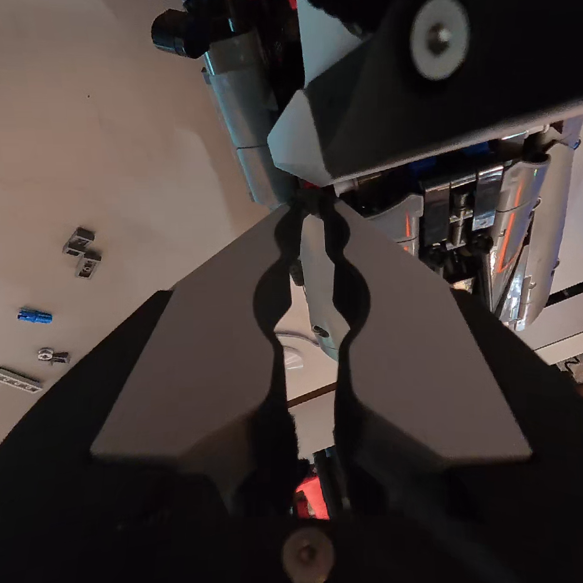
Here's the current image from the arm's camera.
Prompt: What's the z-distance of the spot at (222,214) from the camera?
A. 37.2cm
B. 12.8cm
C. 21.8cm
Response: C

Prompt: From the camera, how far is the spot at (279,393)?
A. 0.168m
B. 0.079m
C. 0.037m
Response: B

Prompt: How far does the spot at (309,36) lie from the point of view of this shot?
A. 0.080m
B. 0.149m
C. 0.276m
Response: A

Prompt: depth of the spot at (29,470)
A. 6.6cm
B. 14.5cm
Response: A

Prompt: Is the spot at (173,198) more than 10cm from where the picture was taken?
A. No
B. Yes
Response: B

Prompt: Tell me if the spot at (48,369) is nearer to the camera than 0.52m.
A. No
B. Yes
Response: B

